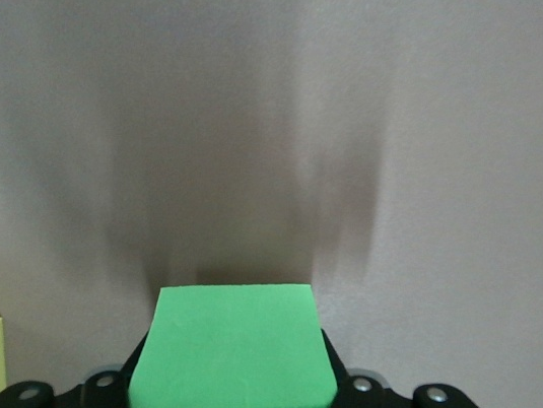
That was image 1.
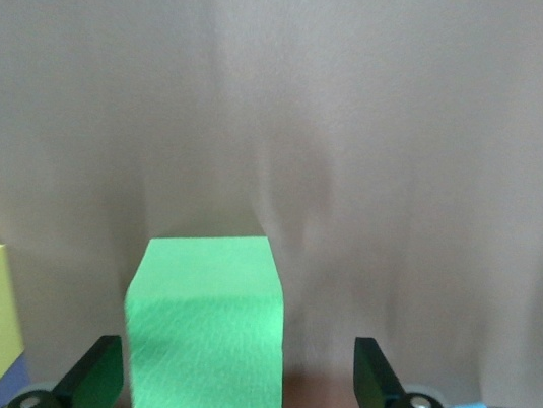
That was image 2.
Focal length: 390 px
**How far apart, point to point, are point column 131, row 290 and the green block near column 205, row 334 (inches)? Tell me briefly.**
1.2 inches or so.

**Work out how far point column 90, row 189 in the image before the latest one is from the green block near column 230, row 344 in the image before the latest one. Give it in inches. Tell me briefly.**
Just about 3.2 inches.

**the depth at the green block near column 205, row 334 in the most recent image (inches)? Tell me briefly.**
Somewhere near 5.6 inches.

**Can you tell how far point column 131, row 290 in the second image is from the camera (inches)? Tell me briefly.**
Looks like 5.6 inches.

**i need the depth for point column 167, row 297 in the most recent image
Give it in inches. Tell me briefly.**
I'd say 5.4 inches.

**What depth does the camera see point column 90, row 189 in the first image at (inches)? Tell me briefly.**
The camera is 6.0 inches from point column 90, row 189 in the first image.

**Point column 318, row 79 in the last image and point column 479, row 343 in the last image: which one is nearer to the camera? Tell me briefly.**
Pretty sure it's point column 318, row 79 in the last image.

